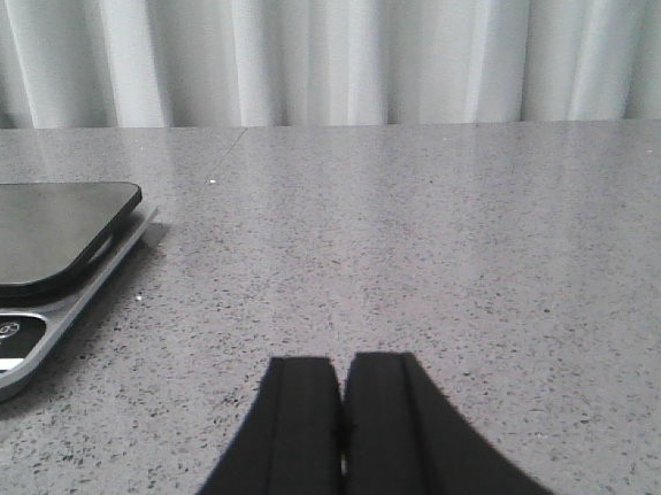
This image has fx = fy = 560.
Where along the depth axis is the surface at column 506, row 9, counting from the camera? Roughly is fine.
About 63 cm from the camera.

How far back from the lens is the surface at column 331, row 352? Roughly is fine.
Close to 27 cm.

What is the distance between the camera and the surface at column 385, row 210? Roughly is fine.
I'd estimate 43 cm.

